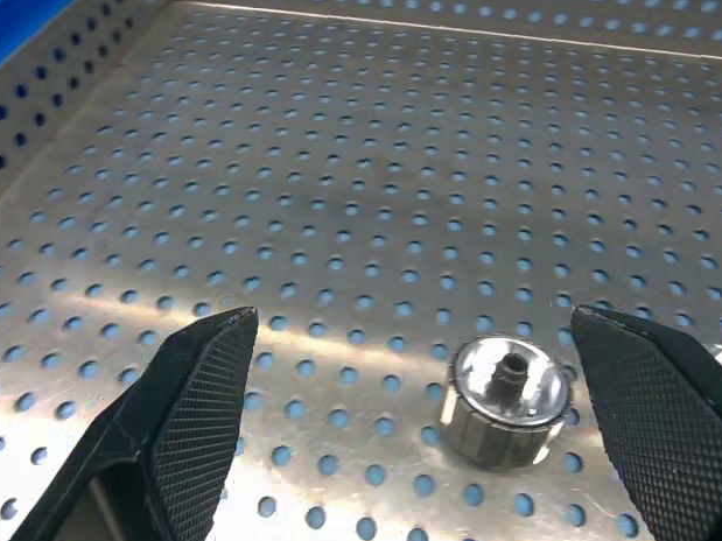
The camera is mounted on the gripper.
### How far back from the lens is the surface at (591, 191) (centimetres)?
27.8

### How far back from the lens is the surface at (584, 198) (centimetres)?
27.2

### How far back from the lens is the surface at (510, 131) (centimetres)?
30.7

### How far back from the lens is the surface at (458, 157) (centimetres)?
29.0

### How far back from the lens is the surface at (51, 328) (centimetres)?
21.8

